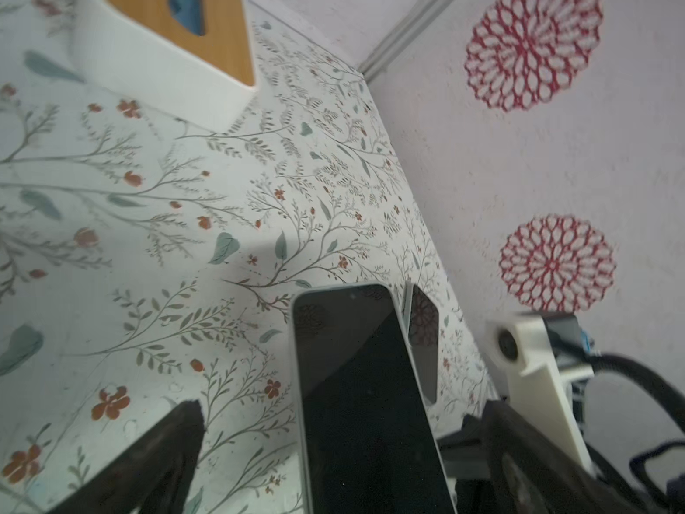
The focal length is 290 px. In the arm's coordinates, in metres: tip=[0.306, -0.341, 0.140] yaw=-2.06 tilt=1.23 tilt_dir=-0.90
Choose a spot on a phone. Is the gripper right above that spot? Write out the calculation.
Phone: at (371, 456)
Going straight down, the gripper lands at: (158, 437)
Error right in the image ≈ 0.063 m
Error up in the image ≈ -0.010 m
Image right, in the arm's axes = (cos(yaw), sin(yaw)) = (cos(-2.06), sin(-2.06)) = (-0.470, -0.883)
Image up, in the arm's axes = (-sin(yaw), cos(yaw)) = (0.883, -0.470)
Move = error right × image right + error up × image up = 0.063 × (-0.470, -0.883) + (-0.010) × (0.883, -0.470) = (-0.038, -0.051) m
Target = tip + move = (0.306, -0.341) + (-0.038, -0.051) = (0.268, -0.392) m
Distance to move = √((-0.038)² + (-0.051)²) = 0.064 m
Lined up (within 0.02 m)? 0.064 ≥ 0.02, so no
